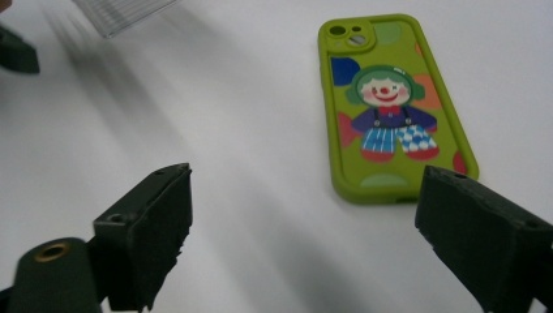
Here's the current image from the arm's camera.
I'd like the distance from the camera to the spot at pixel column 530, row 167. Roughly is fine. -> 15 centimetres
Which of the spot at pixel column 215, row 155 or the spot at pixel column 223, row 18 is the shorter distance from the camera? -> the spot at pixel column 215, row 155
Which one is closer up, the spot at pixel column 129, row 161 or the spot at pixel column 454, row 121? -> the spot at pixel column 454, row 121
